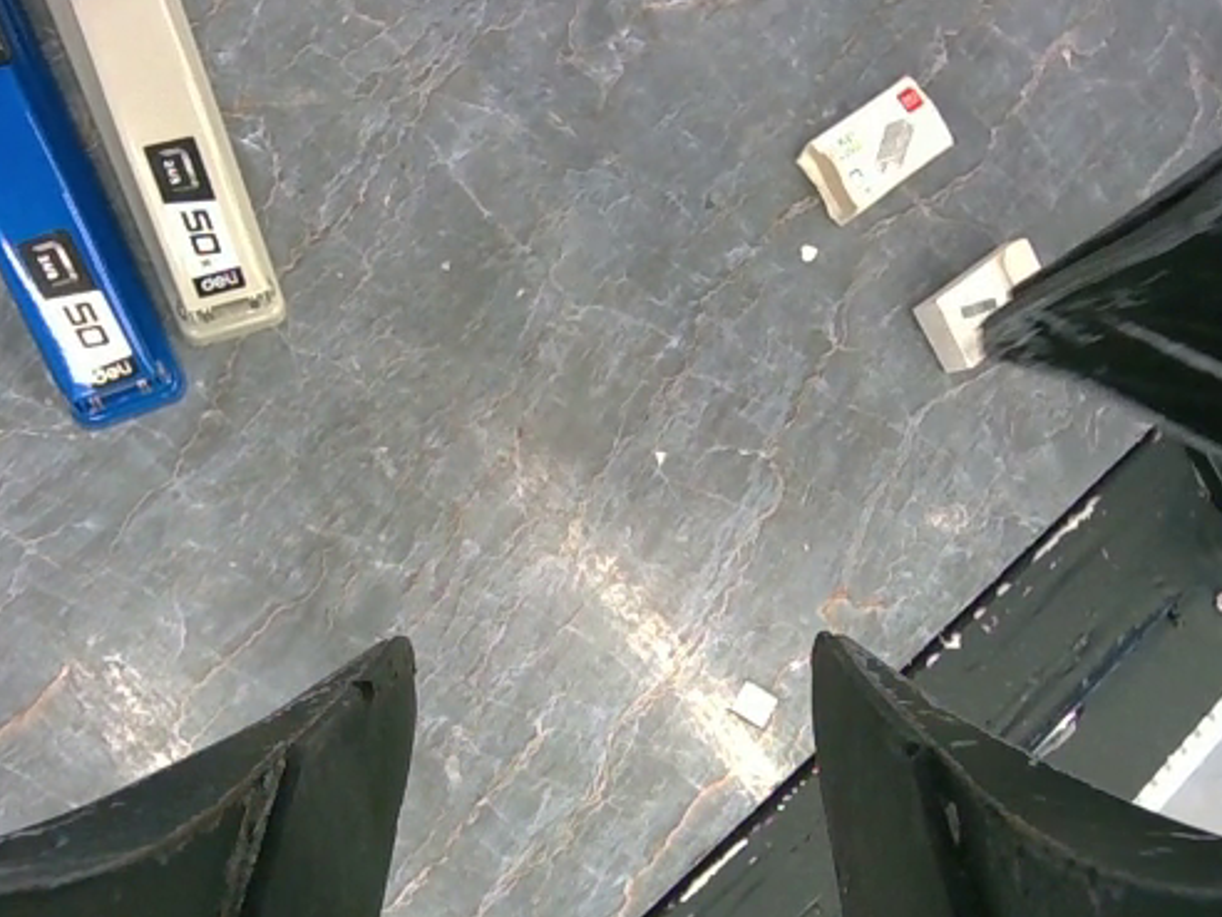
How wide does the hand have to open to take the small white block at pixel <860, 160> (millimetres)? 30 millimetres or so.
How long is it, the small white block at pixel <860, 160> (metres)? I make the small white block at pixel <860, 160> about 0.055 metres.
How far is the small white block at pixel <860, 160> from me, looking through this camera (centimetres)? The depth is 35.4 centimetres.
